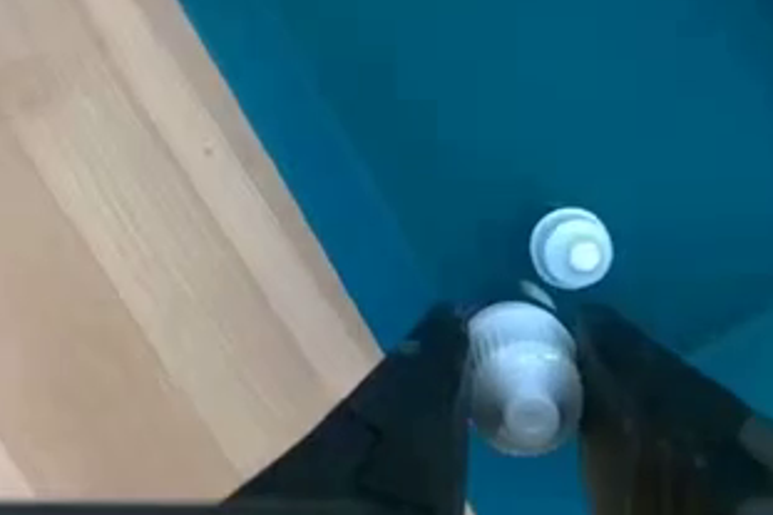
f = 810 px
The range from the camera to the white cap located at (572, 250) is 177 mm.
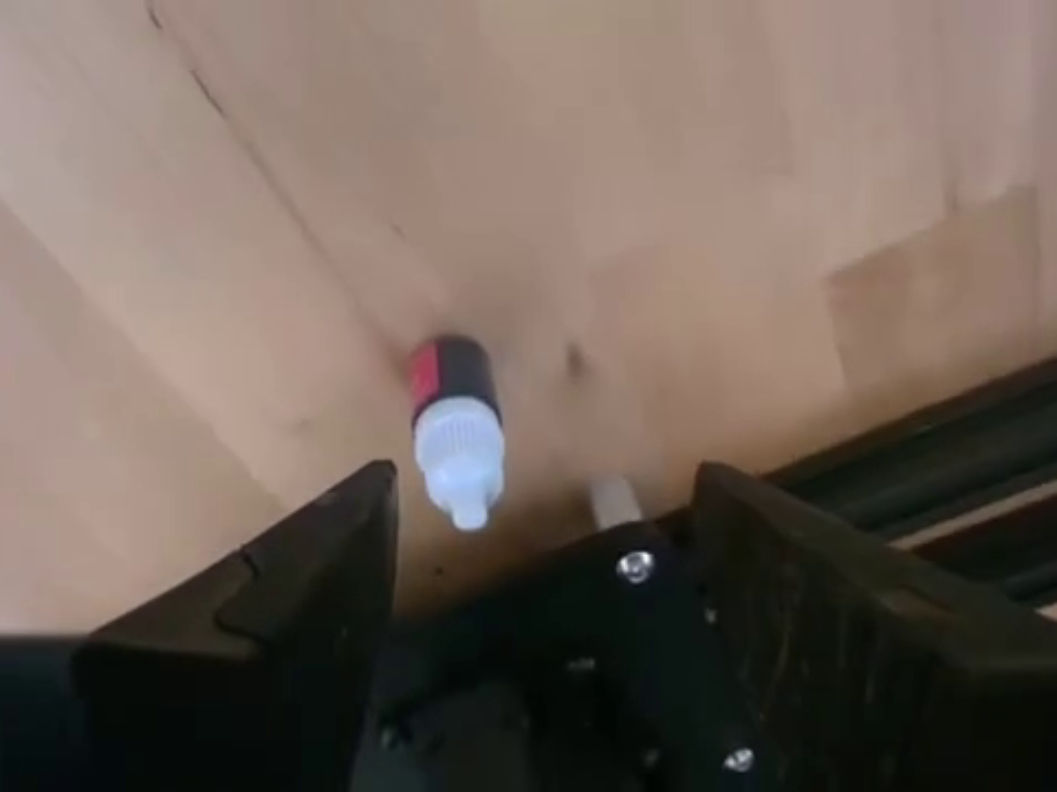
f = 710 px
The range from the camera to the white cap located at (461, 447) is 130 mm.
